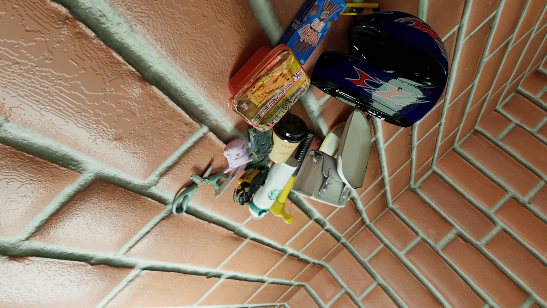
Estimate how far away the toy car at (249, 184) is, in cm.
111.1
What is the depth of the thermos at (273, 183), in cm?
120.2
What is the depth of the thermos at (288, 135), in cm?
103.4
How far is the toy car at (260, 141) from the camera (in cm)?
99.5
